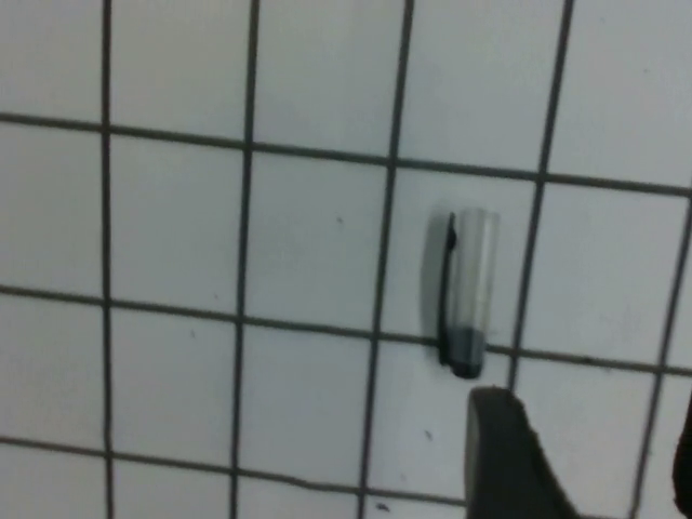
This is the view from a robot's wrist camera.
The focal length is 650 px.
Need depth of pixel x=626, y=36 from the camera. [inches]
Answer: Roughly 8.8 in from the viewpoint.
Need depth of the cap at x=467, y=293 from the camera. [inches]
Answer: Roughly 9.5 in from the viewpoint.
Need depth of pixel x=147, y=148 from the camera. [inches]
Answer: Roughly 9.9 in from the viewpoint.
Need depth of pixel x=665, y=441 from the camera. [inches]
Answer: Roughly 9.8 in from the viewpoint.
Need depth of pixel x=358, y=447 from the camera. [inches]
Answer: Roughly 10.4 in from the viewpoint.
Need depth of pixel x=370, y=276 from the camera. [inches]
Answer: Roughly 9.9 in from the viewpoint.
